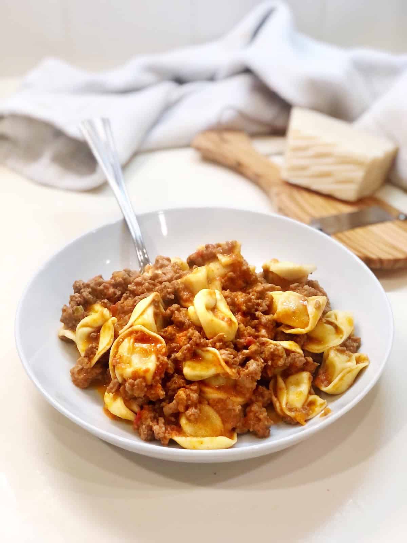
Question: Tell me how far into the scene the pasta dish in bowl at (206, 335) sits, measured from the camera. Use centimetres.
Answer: 39.4 cm

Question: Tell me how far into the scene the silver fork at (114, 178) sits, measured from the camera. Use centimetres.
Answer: 53.7 cm

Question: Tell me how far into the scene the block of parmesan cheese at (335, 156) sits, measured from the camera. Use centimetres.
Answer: 59.1 cm

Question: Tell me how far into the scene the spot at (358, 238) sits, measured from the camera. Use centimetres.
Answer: 52.1 cm

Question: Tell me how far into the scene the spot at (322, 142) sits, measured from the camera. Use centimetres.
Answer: 59.6 cm

